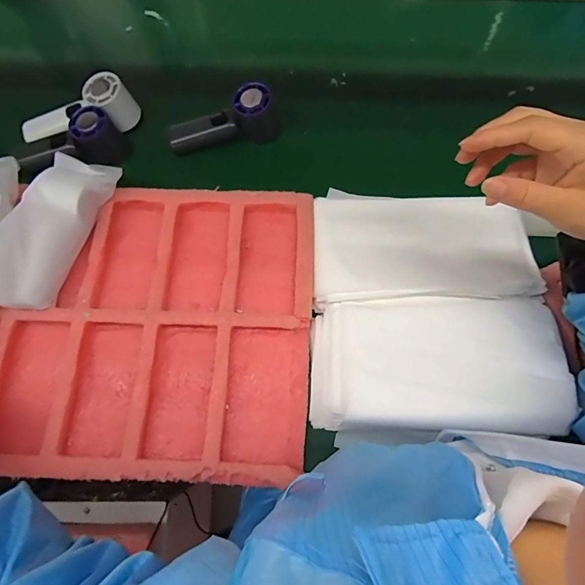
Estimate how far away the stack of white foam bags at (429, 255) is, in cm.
43.7
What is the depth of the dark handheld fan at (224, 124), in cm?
52.1
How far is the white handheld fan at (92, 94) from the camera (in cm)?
51.2
